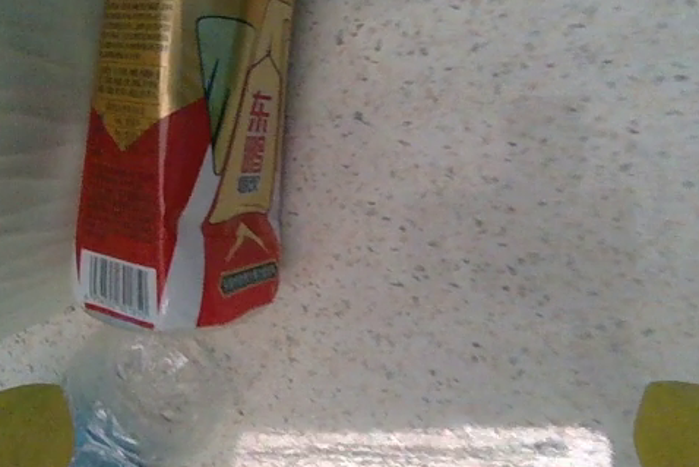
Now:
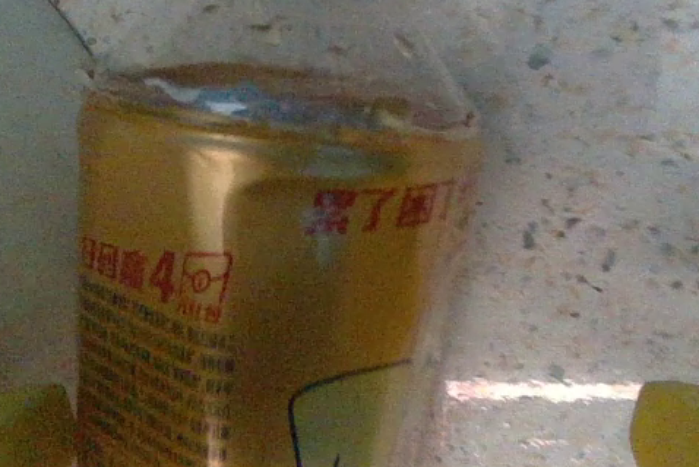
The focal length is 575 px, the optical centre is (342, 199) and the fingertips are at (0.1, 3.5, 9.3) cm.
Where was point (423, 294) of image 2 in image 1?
out of view
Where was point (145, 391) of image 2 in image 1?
[134, 23]
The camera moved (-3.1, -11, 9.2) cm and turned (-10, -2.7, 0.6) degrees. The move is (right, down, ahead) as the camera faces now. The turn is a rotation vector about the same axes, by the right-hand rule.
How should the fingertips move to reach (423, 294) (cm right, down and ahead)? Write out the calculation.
In image 1: out of view, so can't triangulate
Estimated depth: about 8.2 cm
Right of the camera = (x - centre x) * depth / focal length = (423 - 342) * 8.2 / 575 = 1.2 cm
Down from the camera = (y - centre y) * depth / focal length = (294 - 199) * 8.2 / 575 = 1.4 cm
From the fingertips = (right, down, depth) - fingertips = (1.2, 1.4, 8.2) - (0.1, 3.5, 9.3) = (1.1, -2.1, -1.1) cm
Is that point where the fingertips would close? no
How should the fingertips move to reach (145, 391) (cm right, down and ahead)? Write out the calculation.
In image 1: (134, 23)
Lens distortion: small
Corrected for the turn = (134, 23) rotated by (10, 2.7, -0.6) degrees = (148, -88)
Parallax in y = -88 - 391 = -479 px
Pixels from centre = -88 - 199 = -287 px
Depth = (focal length * move down - pixels from centre * move ahead) / parallax = (575 * (-11) - (-287) * 9.2) / (-479) = (-6325 - (-2640.4)) / (-479) = -3684.6 / (-479) = 7.7 cm
Right of the camera = (x - centre x) * depth / focal length = (145 - 342) * 7.7 / 575 = -2.6 cm
Down from the camera = (y - centre y) * depth / focal length = (391 - 199) * 7.7 / 575 = 2.6 cm
From the fingertips = (right, down, depth) - fingertips = (-2.6, 2.6, 7.7) - (0.1, 3.5, 9.3) = (-2.7, -0.9, -1.6) cm
Is that point where the fingertips would close? maybe
